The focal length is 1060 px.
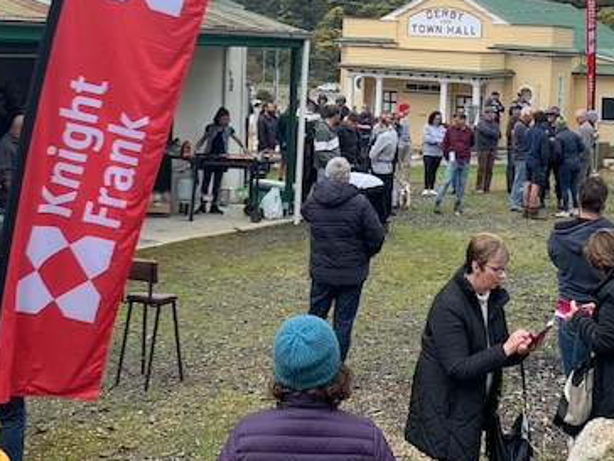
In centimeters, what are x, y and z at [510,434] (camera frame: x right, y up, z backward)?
(99, -99, -518)

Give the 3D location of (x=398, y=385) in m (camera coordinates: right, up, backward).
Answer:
(0.72, -1.19, -8.28)

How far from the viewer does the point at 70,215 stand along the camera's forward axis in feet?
16.5

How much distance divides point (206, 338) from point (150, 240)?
4.64 m

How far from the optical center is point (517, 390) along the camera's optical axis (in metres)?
8.12

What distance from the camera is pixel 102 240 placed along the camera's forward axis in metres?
5.09

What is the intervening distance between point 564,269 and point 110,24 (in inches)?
130

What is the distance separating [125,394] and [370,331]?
8.56 ft

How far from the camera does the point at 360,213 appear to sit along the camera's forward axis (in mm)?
7737

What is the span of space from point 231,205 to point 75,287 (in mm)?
11889

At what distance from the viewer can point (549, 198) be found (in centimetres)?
1877

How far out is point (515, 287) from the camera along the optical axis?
11697mm

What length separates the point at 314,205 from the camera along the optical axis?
7.86m

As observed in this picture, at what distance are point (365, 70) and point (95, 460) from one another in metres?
33.2

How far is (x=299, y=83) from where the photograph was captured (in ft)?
49.9

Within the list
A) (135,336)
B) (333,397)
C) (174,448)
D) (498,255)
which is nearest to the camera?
(333,397)

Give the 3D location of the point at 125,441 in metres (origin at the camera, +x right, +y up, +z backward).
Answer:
(-1.17, -1.36, -7.15)

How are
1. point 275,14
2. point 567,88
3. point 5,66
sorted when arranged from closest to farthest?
point 5,66 → point 567,88 → point 275,14

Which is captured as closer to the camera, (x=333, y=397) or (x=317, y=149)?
(x=333, y=397)

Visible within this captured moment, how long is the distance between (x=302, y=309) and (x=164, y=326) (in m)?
1.41

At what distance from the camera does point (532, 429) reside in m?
7.17

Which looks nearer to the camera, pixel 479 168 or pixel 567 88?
pixel 479 168
